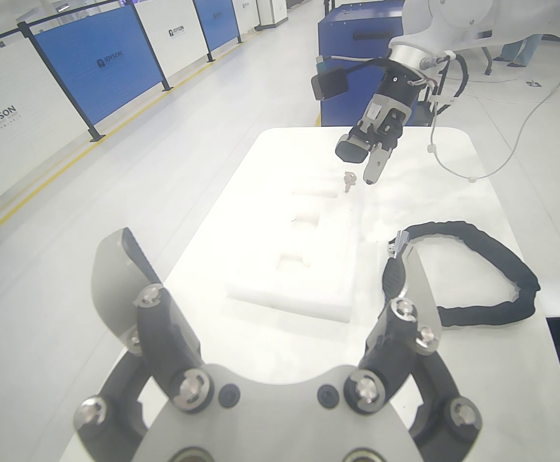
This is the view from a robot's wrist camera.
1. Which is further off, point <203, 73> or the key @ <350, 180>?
point <203, 73>
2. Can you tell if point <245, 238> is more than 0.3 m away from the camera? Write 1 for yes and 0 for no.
1
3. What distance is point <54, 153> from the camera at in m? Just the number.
2.17
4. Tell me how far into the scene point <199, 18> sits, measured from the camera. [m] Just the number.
3.38
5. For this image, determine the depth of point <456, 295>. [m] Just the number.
0.34
